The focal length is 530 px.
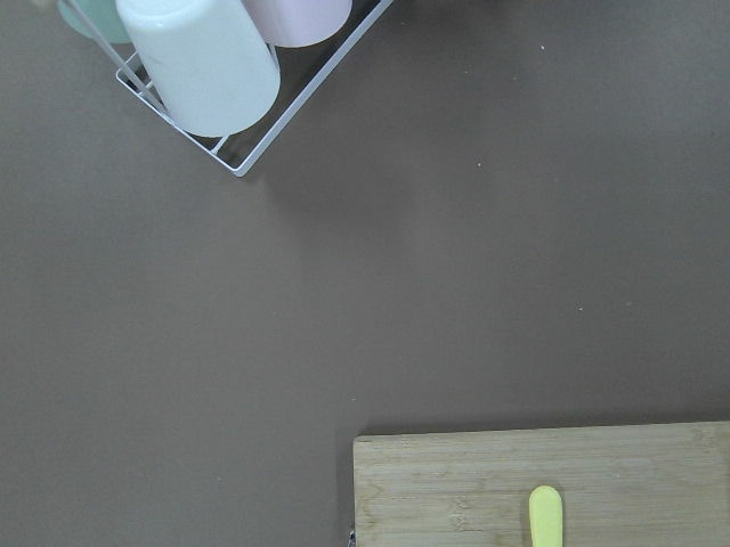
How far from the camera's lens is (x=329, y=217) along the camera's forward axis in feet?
1.35

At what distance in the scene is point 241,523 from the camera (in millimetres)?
381

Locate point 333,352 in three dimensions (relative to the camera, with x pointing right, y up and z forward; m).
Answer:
(-0.024, -0.057, 0.396)

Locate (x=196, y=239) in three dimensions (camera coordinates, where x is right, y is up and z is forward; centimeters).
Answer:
(-13.1, 2.9, 41.3)

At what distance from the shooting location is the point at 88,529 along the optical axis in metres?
0.38

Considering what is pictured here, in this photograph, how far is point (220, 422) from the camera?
1.286ft

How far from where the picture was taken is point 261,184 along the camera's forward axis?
417 mm

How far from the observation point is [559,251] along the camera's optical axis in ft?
1.32

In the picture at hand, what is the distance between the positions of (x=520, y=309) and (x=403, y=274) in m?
0.09

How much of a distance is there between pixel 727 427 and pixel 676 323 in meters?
0.08

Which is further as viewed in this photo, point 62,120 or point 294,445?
point 62,120

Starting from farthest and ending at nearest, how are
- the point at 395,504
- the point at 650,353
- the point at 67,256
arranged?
the point at 67,256
the point at 650,353
the point at 395,504

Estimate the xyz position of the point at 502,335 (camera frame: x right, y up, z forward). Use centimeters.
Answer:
(10.2, -4.4, 39.4)

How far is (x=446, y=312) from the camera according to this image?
0.40 metres

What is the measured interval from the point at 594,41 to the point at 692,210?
15.4 cm

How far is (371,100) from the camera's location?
1.391 ft

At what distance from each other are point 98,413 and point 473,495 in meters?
0.28

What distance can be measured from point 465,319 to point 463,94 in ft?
0.59

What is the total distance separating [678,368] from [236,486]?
1.091 ft

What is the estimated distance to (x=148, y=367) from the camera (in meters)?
0.40

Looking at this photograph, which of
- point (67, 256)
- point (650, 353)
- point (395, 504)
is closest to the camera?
point (395, 504)

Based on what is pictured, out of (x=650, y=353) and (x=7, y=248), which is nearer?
(x=650, y=353)

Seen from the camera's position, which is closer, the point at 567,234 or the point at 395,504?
the point at 395,504
